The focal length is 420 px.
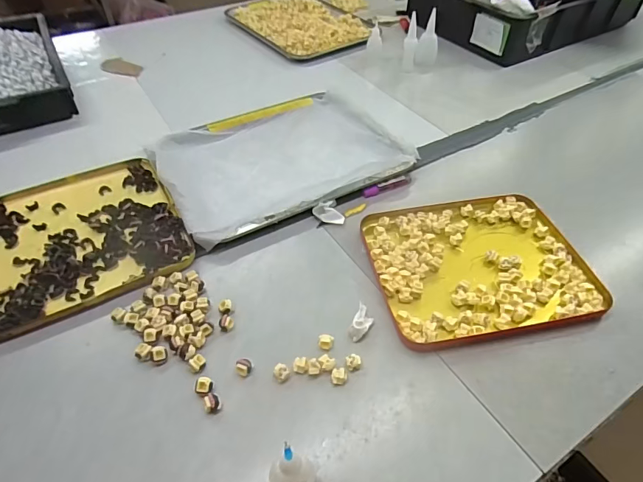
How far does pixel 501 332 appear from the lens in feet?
1.477

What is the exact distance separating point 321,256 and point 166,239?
0.194 metres

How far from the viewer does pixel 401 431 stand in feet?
1.248

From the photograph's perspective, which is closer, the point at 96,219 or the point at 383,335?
the point at 383,335

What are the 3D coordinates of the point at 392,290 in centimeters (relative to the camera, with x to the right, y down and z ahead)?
(8.1, 5.6, 47.9)

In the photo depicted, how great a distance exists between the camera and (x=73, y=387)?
40.2 centimetres

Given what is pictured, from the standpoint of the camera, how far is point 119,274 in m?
0.494

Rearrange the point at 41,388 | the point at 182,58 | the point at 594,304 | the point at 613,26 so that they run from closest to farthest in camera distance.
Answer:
the point at 41,388 → the point at 594,304 → the point at 182,58 → the point at 613,26

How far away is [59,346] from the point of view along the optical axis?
428 millimetres

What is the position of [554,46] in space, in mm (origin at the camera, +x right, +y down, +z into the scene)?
(511, -425, 918)

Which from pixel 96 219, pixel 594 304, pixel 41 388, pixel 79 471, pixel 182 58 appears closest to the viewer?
pixel 79 471

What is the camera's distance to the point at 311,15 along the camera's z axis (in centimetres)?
105.2

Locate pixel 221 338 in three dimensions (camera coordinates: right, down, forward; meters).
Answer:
(-0.106, 0.103, 0.444)

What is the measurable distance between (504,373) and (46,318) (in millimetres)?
481

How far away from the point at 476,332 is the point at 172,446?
0.316 m

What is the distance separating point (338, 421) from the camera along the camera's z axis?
0.386m

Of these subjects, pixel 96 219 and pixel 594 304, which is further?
pixel 96 219

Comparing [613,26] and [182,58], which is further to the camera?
[613,26]

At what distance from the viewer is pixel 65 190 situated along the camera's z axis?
587 millimetres

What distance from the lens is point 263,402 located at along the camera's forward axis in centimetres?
40.0

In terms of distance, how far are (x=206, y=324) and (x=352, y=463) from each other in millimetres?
199

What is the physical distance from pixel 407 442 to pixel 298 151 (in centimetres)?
45.6
